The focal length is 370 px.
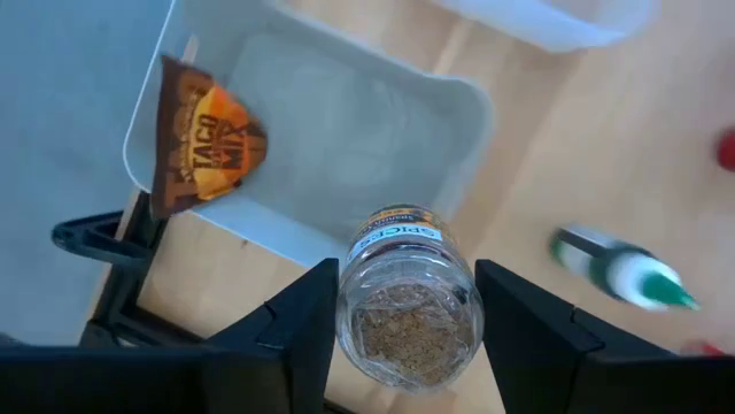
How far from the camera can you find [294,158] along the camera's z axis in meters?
0.296

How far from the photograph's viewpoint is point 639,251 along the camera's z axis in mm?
216

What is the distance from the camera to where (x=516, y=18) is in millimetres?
243

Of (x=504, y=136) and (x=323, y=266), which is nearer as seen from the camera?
(x=323, y=266)

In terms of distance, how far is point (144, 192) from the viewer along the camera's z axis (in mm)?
289

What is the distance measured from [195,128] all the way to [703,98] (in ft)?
1.165

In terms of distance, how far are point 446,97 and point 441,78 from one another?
0.030 metres

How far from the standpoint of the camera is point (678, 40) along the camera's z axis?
10.65 inches

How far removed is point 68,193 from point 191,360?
147.7 centimetres

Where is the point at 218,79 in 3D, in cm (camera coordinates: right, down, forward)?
(-11.4, -9.8, 27.6)

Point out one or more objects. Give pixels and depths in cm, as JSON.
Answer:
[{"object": "orange taco mix packet", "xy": [203, 136], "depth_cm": 22.0}]

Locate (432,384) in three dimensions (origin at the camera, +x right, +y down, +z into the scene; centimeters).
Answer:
(1.5, 4.3, 9.2)

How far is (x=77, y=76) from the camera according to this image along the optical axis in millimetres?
1123

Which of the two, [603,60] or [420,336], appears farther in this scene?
[603,60]

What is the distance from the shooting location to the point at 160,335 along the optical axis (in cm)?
30.6

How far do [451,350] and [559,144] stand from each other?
0.813 feet

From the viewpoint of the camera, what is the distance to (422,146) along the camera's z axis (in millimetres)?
289

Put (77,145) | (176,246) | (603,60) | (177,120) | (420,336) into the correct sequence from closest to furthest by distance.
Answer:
(420,336), (177,120), (603,60), (176,246), (77,145)
